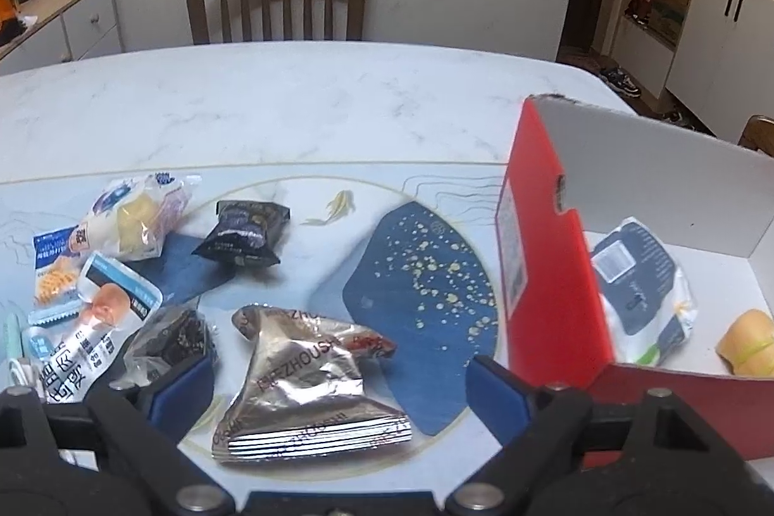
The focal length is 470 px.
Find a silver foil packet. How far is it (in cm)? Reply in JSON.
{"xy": [309, 389], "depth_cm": 21.2}
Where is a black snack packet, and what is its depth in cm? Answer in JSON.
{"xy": [242, 234], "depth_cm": 29.8}
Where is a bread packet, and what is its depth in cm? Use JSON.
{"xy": [131, 225], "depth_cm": 28.6}
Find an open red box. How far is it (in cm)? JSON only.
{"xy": [549, 301], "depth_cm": 21.3}
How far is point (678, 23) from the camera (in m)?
1.863
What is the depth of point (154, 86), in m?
0.523
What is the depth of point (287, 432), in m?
0.210
